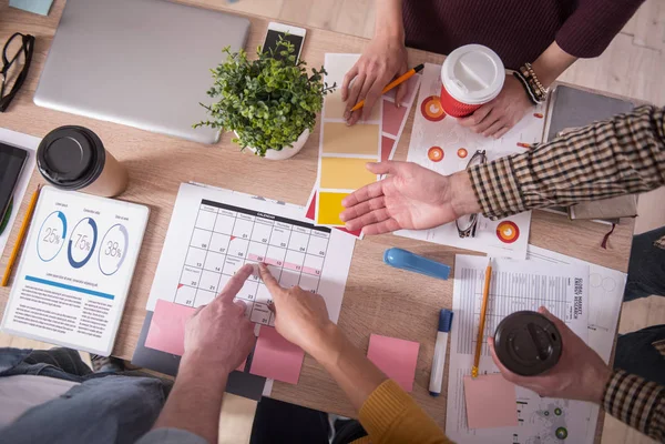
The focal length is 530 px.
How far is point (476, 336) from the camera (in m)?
0.808
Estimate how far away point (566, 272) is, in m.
0.820
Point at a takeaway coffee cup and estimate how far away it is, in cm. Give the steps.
Position in the image: (80, 162)
Edge pixels: (40, 143), (126, 185)
Size in pixels = sqrt((126 - 40)^2 + (185 - 143)^2) = 96 px
Actual size: about 13.4 cm
Depth = focal length * actual size / size in pixels = 530 * 13.4 / 96 = 74.0 cm
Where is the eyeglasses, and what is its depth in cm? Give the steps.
Position in the image: (470, 219)
Edge pixels: (464, 236), (479, 150)
Size in pixels = sqrt((479 - 464)^2 + (236 - 150)^2) = 87 px
Actual size: about 13.7 cm
Depth = focal length * actual size / size in pixels = 530 * 13.7 / 87 = 83.5 cm
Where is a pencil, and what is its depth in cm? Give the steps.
Position in the image: (482, 318)
Edge pixels: (473, 376), (491, 258)
Size in pixels = sqrt((491 - 473)^2 + (376 - 258)^2) = 119 px
Actual size: about 18.2 cm
Depth = focal length * actual size / size in pixels = 530 * 18.2 / 119 = 81.1 cm
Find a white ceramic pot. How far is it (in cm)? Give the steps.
Position in the image: (286, 149)
Edge pixels: (252, 151), (306, 141)
Size in pixels = sqrt((306 - 252)^2 + (151 - 141)^2) = 55 px
Actual size: about 8.5 cm
Depth = focal length * actual size / size in pixels = 530 * 8.5 / 55 = 81.9 cm
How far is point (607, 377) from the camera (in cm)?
74.7
